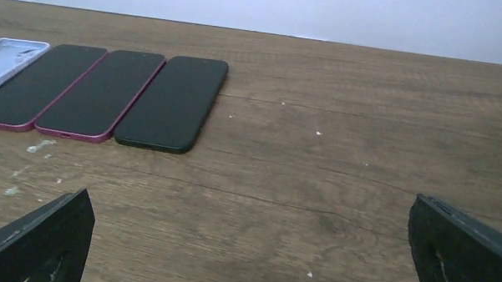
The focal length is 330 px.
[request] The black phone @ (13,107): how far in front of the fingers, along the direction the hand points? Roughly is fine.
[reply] around 195 mm
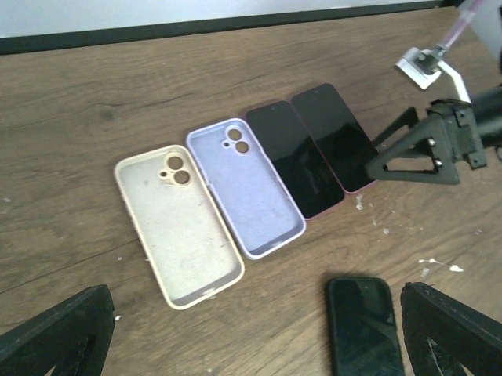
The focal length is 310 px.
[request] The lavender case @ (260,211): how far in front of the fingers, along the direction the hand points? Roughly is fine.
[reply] around 215 mm
